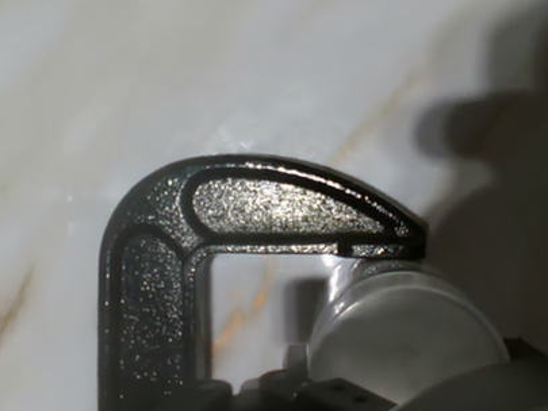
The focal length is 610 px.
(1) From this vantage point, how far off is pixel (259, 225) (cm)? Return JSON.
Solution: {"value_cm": 25.8}
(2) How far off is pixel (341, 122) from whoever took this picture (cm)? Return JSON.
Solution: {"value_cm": 26.6}
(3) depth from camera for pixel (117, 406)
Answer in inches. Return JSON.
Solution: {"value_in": 10.5}
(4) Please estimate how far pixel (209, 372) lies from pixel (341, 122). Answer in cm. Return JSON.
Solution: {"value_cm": 12.5}
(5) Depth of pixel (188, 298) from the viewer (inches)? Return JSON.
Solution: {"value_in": 10.3}
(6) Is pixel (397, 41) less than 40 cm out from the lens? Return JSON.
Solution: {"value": true}
